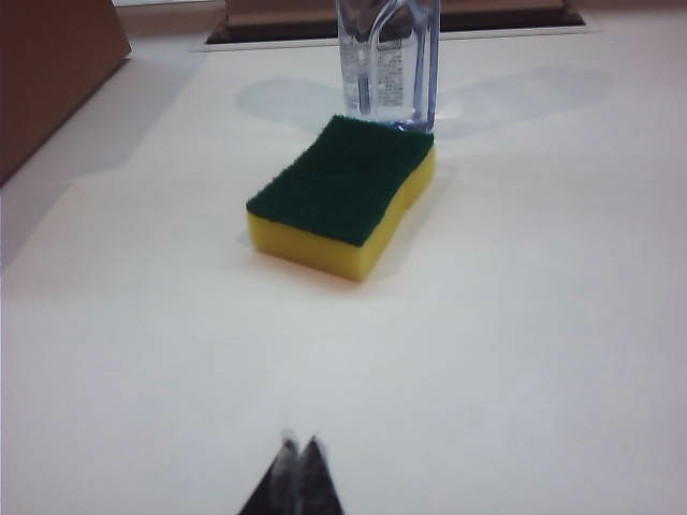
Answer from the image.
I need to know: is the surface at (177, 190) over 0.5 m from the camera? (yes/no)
No.
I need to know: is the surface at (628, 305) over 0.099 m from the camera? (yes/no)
Yes.
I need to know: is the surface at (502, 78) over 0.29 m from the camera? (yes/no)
Yes.
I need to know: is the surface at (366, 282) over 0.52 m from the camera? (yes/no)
No.
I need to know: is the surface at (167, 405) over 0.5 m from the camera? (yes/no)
No.
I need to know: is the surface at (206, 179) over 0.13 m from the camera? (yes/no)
Yes.
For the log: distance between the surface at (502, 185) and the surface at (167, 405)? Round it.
Approximately 0.22 m.
